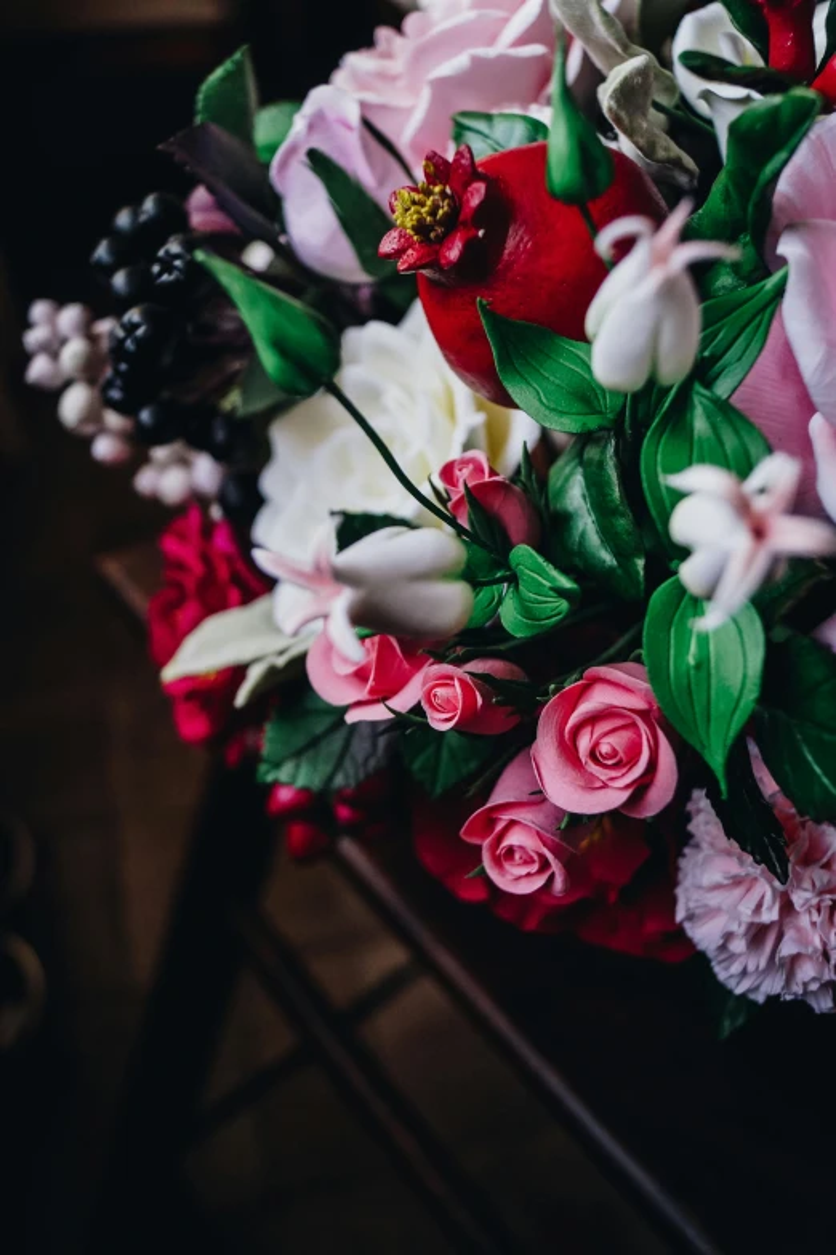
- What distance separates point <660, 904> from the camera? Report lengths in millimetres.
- Maybe 461 millimetres.
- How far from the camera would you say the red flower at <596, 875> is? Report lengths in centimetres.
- It's roughly 43.8 centimetres from the lens.
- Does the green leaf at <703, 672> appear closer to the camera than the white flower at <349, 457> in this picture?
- Yes
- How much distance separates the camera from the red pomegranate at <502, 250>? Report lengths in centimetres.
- Estimated at 39.1 centimetres.
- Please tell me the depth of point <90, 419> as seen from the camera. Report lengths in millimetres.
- Maybe 561 millimetres.
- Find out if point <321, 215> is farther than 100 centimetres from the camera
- No
